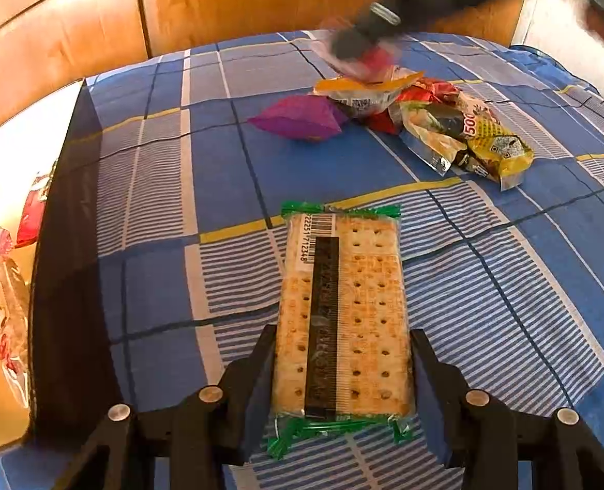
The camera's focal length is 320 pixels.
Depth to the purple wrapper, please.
186mm.

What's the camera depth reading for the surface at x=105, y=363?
The depth is 106mm.

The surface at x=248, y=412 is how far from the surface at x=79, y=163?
Around 166mm, point to point.

